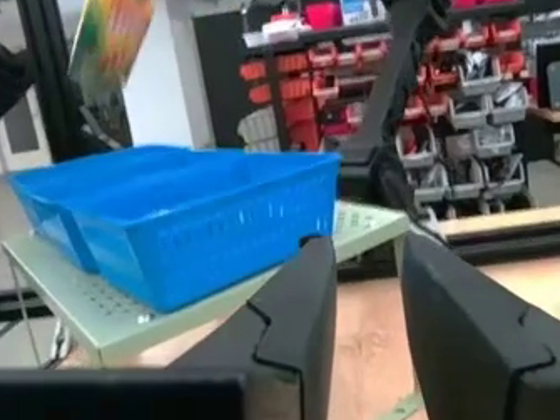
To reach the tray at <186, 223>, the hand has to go left.
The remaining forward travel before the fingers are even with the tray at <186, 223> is 0.151m.
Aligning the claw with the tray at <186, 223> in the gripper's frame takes 0.076m left and 0.068m down.
